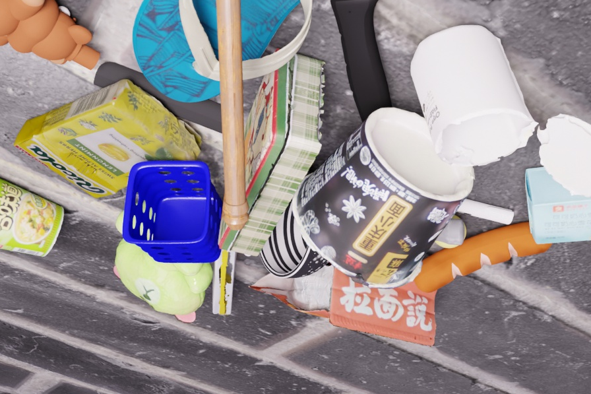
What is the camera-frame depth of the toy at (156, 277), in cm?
78.9
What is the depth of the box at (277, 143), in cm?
59.3
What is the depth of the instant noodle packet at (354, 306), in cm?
80.9
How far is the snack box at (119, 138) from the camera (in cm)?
65.1
